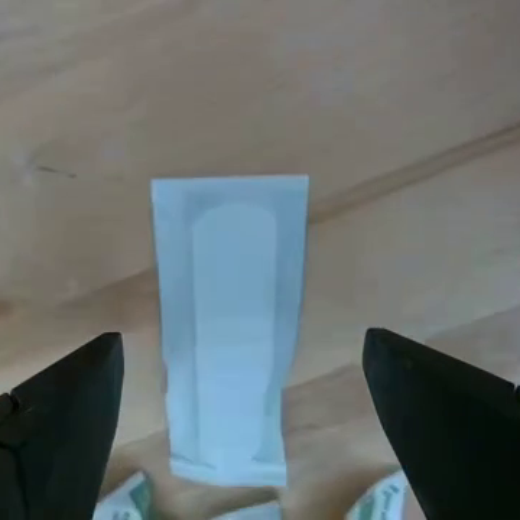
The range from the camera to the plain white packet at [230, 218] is 0.104 metres.
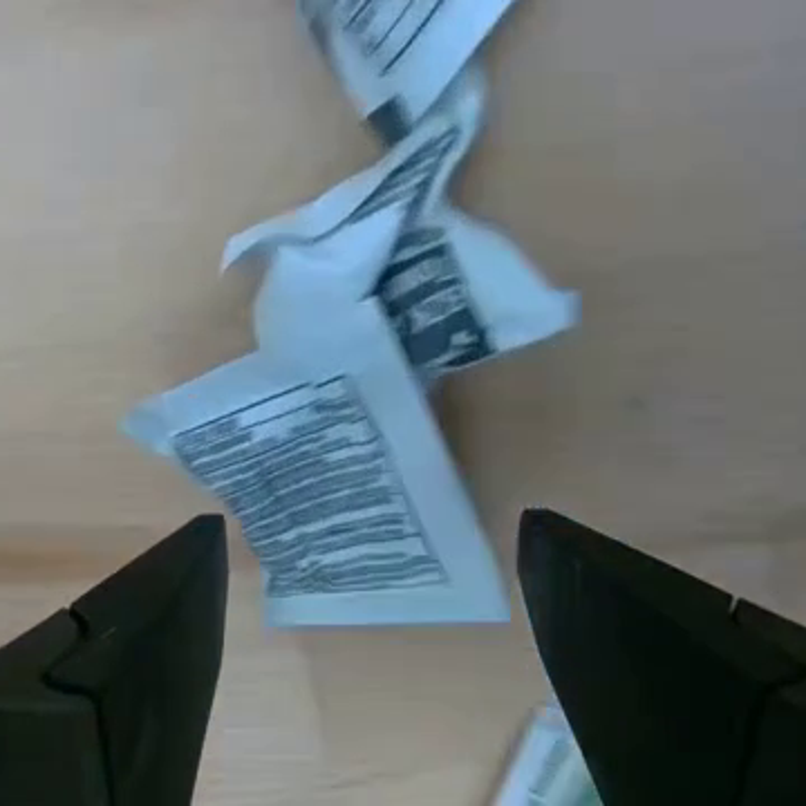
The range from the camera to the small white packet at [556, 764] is 0.136 metres.
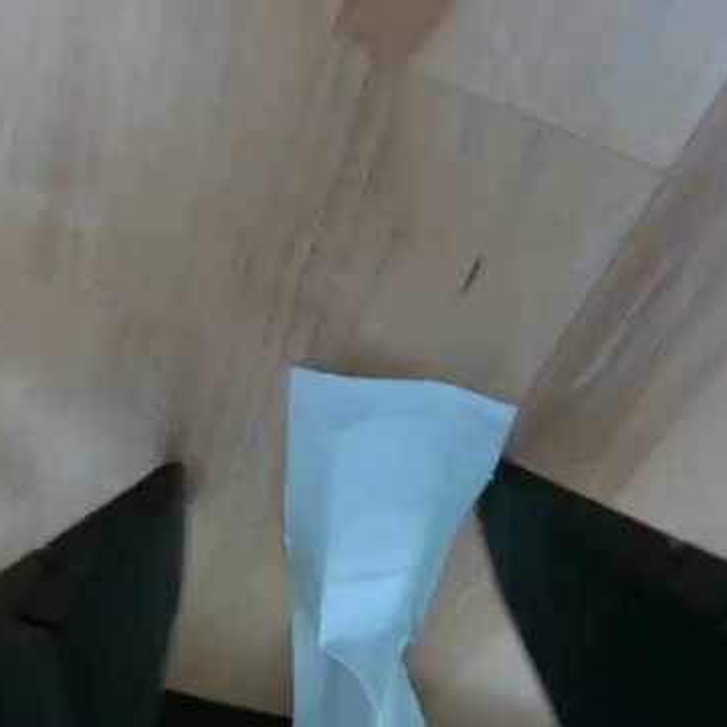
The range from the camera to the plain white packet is 0.094 metres.
